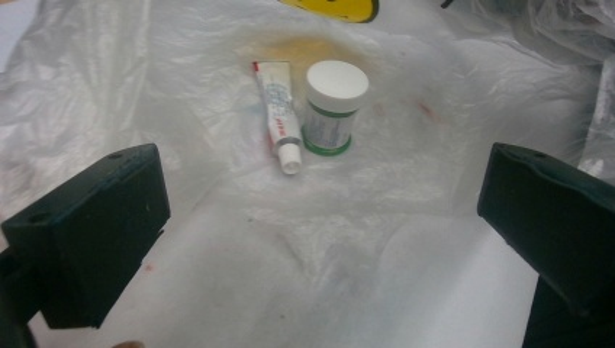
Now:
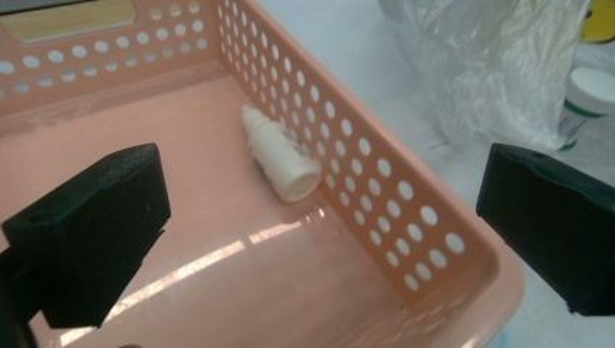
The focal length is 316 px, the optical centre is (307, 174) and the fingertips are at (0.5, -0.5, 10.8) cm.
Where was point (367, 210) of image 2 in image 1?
out of view
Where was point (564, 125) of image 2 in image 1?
[323, 129]
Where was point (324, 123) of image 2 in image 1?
out of view
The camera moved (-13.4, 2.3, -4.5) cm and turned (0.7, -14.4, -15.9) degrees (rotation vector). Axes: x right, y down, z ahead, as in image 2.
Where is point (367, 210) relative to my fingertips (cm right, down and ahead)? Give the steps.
Match in image 1: out of view, so can't triangulate
Depth by eye ≈ 17.5 cm
Right of the camera = (x - centre x) * depth / focal length = (367 - 307) * 17.5 / 316 = 3.3 cm
Down from the camera = (y - centre y) * depth / focal length = (210 - 174) * 17.5 / 316 = 2.0 cm
Offset = (right, down, depth) - fingertips = (3.3, 2.0, 17.5) - (0.5, -0.5, 10.8) = (2.8, 2.5, 6.7) cm
Would closing now pinch that exact spot? no
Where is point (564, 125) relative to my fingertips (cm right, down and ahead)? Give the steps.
Match in image 1: (323, 129)
Lens distortion: small
Corrected for the turn = (323, 129) rotated by (-0.7, 14.4, 15.9) degrees = (416, 148)
Shift in x = 416 - 564 = -148 px
Pixels from centre = 416 - 307 = 109 px
Depth = (focal length * move right - pixels from centre * move ahead) / shift = (316 * (-13.4) - 109 * (-4.5)) / (-148) = (-4234.4 - (-490.5)) / (-148) = -3743.9 / (-148) = 25.3 cm
Right of the camera ≈ 20.8 cm
Down from the camera ≈ -4.0 cm
Offset = (right, down, depth) - fingertips = (20.8, -4.0, 25.3) - (0.5, -0.5, 10.8) = (20.3, -3.5, 14.5) cm
Would closing now pinch that exact spot? no
